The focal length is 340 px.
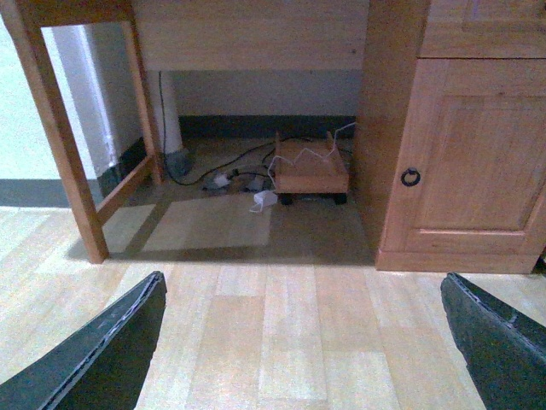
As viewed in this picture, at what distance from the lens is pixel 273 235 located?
1066mm

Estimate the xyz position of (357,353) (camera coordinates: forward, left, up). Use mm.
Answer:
(697, -174, -297)

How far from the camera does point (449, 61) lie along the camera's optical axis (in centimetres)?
65.4

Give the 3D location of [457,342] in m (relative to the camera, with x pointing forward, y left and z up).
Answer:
(0.092, -0.050, -0.036)

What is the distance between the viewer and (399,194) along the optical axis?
2.612 ft

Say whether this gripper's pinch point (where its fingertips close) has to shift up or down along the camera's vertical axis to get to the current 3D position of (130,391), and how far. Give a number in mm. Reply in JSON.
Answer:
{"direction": "down", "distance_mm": 22}

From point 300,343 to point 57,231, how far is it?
875 millimetres

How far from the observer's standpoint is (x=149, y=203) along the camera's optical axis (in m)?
1.251

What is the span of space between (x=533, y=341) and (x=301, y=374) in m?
0.654

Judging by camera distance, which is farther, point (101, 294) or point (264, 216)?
point (264, 216)

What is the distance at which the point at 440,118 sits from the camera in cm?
70.5

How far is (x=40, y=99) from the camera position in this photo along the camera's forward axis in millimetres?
713

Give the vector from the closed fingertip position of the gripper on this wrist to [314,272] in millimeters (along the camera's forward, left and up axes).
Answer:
(816, -103, -147)

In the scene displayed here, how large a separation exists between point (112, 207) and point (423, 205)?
84.3cm

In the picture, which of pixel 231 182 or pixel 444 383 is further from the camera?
pixel 231 182

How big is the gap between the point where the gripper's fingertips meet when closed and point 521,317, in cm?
5.5

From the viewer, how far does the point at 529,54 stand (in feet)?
2.114

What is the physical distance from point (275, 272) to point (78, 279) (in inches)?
20.57

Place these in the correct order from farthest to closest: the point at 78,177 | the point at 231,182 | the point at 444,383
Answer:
the point at 231,182, the point at 78,177, the point at 444,383

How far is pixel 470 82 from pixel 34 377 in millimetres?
800

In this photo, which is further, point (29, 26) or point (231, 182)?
point (231, 182)

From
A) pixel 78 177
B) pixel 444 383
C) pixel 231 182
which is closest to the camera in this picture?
pixel 444 383

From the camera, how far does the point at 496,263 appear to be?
86.2 centimetres

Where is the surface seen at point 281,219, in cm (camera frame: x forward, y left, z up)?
(114.9, -2.6, -3.4)

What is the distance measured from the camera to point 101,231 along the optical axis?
902 millimetres

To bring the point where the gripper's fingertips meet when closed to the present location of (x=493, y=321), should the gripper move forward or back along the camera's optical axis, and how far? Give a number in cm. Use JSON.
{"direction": "back", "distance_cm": 2.2}

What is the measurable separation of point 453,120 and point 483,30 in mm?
167
